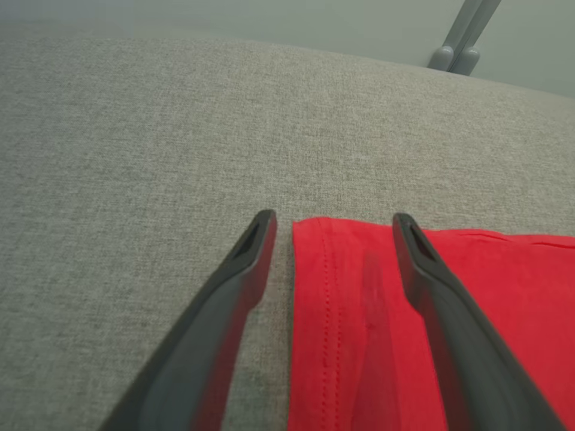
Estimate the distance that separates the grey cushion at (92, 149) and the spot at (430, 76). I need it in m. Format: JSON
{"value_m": 0.248}
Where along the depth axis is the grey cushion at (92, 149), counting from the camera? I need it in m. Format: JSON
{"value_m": 0.160}
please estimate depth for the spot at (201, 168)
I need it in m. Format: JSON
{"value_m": 0.156}
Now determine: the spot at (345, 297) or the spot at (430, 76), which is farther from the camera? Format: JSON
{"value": "spot at (430, 76)"}
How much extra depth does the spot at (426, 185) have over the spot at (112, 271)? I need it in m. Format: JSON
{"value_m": 0.030}
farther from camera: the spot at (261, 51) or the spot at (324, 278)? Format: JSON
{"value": "spot at (261, 51)"}
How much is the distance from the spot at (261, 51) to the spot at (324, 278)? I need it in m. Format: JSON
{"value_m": 0.187}
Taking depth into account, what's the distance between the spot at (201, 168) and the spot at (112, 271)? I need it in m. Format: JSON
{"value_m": 0.061}
